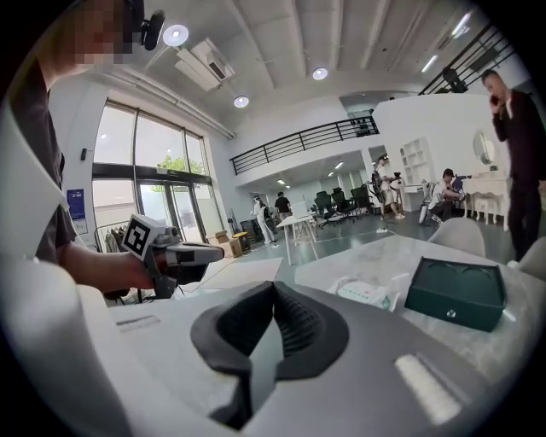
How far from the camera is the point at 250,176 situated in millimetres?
5245

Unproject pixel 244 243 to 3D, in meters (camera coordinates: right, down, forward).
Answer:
(-0.943, 0.858, 4.005)

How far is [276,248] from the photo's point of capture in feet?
11.292

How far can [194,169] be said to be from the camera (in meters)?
3.862

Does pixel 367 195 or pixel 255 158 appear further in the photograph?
pixel 255 158

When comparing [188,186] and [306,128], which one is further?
[306,128]

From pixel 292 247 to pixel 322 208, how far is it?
5.332 feet

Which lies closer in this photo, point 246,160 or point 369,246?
point 369,246

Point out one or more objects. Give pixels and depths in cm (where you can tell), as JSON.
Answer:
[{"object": "dark green box", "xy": [454, 293]}, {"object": "wet wipes pack", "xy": [368, 295], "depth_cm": 27.2}]

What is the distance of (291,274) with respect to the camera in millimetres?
1954

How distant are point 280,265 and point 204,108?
243.15 inches

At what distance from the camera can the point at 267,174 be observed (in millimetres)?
5057

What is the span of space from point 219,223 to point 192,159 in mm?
2514

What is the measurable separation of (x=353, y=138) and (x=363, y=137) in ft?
1.407

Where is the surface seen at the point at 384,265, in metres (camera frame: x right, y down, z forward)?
(0.447, 0.195, 0.406)

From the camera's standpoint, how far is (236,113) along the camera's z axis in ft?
16.295

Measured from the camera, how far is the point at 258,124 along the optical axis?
490.6 cm

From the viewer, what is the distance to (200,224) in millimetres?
3554
